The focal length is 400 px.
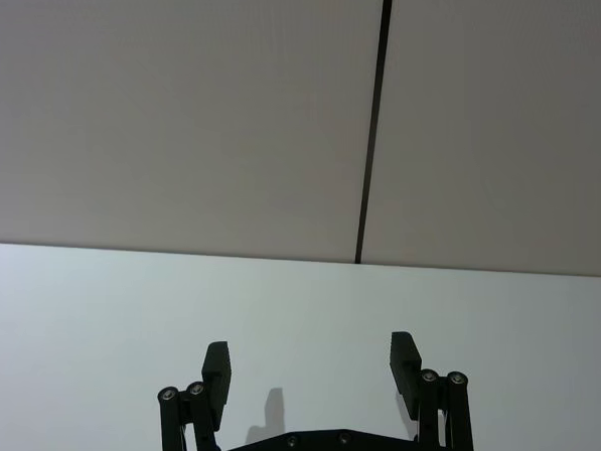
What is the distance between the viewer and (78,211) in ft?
1.030

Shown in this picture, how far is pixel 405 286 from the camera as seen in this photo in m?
0.296

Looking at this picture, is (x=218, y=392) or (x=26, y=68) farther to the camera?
(x=26, y=68)

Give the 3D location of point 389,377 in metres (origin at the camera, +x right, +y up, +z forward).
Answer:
(0.058, -0.099, 0.257)

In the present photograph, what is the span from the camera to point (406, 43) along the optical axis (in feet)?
0.597

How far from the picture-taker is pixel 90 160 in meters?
0.269

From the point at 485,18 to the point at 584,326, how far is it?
221 millimetres

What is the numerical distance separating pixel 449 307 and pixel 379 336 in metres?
0.057

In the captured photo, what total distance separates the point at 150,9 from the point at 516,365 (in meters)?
0.296

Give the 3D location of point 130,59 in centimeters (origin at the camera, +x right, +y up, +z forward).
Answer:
(-8.9, 8.7, 20.7)

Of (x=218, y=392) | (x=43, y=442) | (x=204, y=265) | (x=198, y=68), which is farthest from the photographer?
(x=204, y=265)

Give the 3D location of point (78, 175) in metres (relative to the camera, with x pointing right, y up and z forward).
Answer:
(-0.159, 0.036, 0.282)

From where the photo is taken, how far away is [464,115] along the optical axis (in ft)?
0.673

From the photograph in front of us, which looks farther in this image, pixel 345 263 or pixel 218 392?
pixel 345 263

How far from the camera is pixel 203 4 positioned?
0.181 metres

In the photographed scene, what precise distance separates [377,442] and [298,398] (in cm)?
15.2

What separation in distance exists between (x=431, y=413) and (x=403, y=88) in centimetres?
14.8

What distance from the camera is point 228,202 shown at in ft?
0.926

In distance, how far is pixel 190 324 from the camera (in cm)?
28.7

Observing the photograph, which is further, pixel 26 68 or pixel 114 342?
pixel 114 342

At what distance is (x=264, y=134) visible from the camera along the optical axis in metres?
0.232

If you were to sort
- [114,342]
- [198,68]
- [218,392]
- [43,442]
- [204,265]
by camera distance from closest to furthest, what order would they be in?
[218,392], [198,68], [43,442], [114,342], [204,265]

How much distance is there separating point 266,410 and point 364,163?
166 mm
